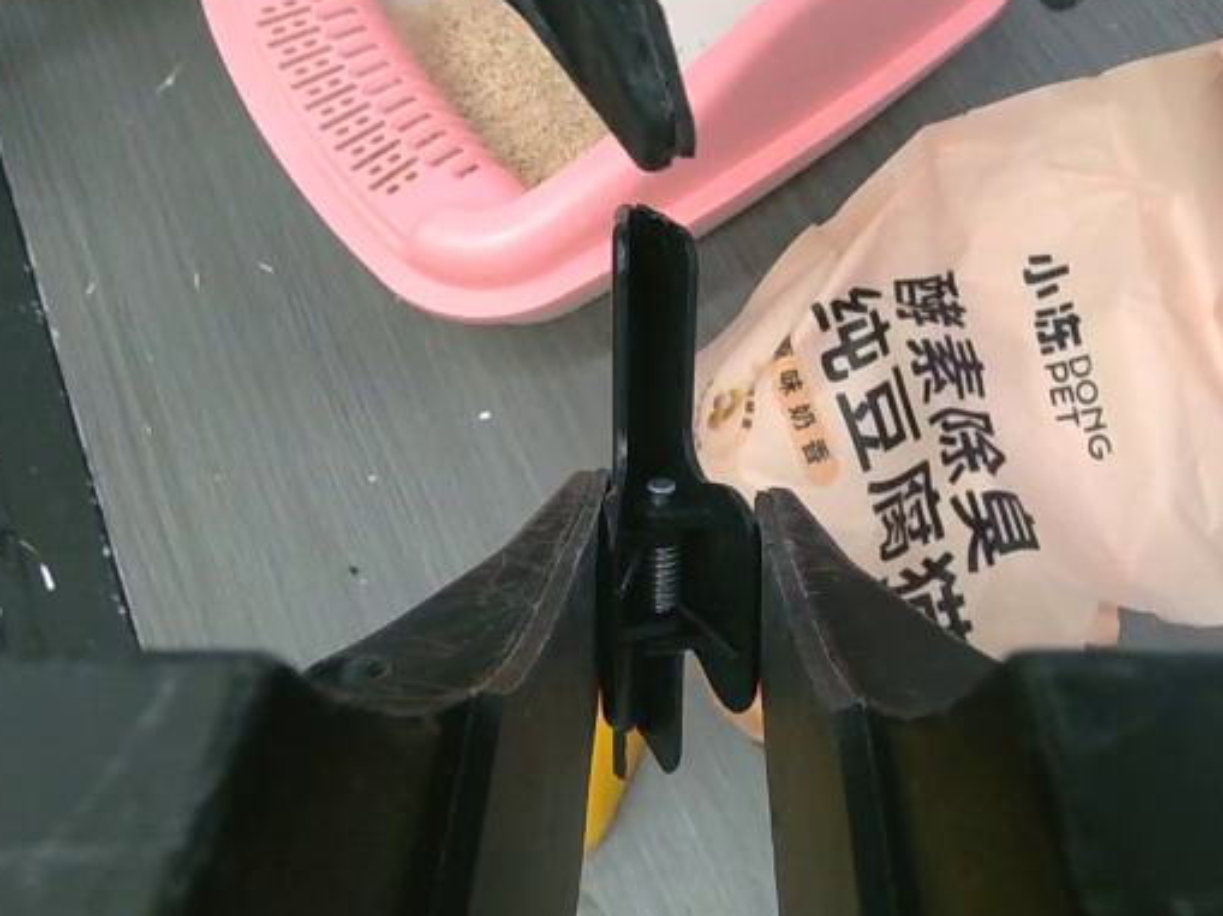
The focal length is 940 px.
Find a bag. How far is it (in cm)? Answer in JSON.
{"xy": [995, 366], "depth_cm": 29.1}
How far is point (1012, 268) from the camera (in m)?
0.302
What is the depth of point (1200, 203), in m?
0.276
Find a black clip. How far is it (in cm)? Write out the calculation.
Pixel: (681, 592)
Edge pixels: (610, 489), (739, 493)
Size in the image = sqrt((739 - 610)^2 + (493 - 489)^2) = 129 px
Real size: about 1.9 cm
Distance from the camera = focal length * real size / size in the image = 940 * 1.9 / 129 = 13.8 cm
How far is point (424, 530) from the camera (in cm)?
45.5
